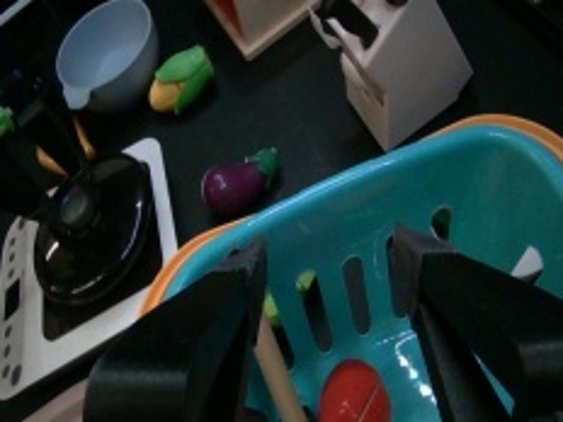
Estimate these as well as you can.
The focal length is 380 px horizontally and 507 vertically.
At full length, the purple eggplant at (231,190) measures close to 7.2cm.
